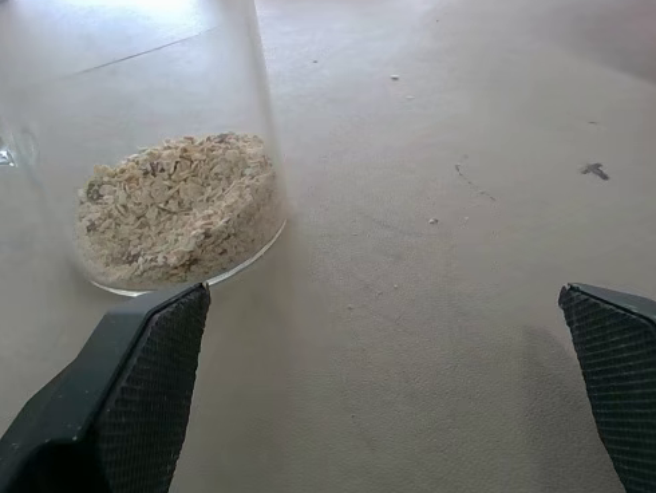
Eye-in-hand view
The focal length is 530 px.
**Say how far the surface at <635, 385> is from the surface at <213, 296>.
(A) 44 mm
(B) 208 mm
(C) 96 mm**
C

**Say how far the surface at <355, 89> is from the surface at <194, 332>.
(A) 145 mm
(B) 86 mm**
A

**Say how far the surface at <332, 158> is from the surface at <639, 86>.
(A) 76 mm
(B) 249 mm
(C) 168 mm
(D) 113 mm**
D

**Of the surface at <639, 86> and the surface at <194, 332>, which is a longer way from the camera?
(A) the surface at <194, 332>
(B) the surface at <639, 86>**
B

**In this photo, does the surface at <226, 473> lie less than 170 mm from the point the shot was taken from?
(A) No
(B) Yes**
B

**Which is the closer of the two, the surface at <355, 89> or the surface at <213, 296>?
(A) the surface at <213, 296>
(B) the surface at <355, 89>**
A

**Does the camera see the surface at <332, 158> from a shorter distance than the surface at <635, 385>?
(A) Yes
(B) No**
B

